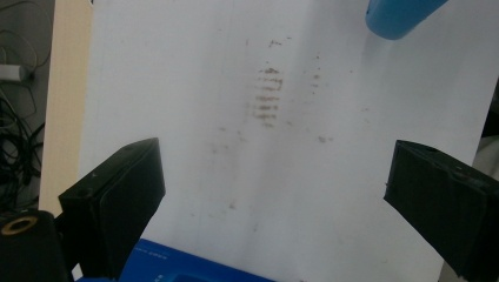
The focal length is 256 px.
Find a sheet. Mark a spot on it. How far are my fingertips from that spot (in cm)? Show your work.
Where the fingertips would meet: at (272, 156), depth ≈ 11.2 cm
Sheet: at (294, 146), depth ≈ 31.5 cm
Ahead = object depth − fingertip depth = 31.5 − 11.2 = 20.3 cm
Right of the fingertips ≈ 4.6 cm
Down from the fingertips ≈ 0.0 cm
Distance = √(ahead² + right² + down²) = √(20.3² + 4.6² + 0.0²) = 20.8 cm
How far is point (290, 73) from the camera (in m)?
0.310
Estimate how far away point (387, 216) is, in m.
0.299
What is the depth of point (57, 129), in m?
0.407
